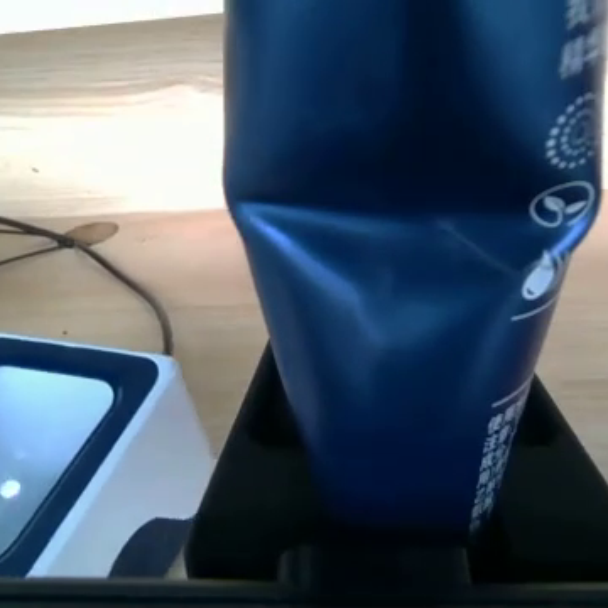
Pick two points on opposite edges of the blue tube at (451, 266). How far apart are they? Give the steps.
True size ~ 3.0 cm
Edges: (252, 266), (564, 266)
Apparent size = 564 - 252 = 312 px
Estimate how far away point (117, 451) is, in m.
0.171
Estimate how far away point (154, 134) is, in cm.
44.3
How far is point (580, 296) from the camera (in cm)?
32.6
